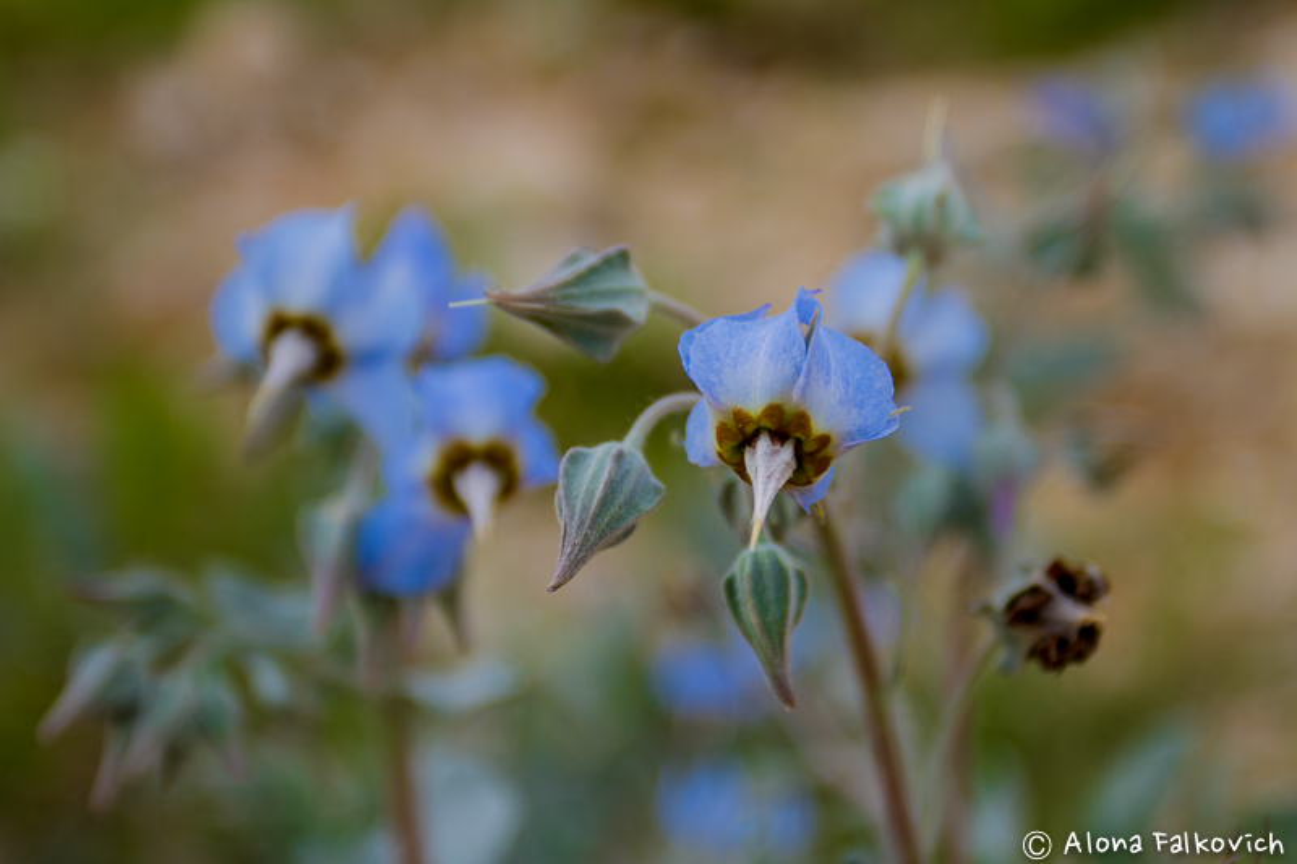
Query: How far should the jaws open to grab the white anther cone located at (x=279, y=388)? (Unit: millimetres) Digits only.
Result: 4
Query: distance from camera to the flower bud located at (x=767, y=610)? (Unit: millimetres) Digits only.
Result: 136
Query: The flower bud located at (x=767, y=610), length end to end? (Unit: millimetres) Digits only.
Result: 12
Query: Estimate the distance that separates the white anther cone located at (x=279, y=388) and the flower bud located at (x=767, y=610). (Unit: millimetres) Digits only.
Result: 53
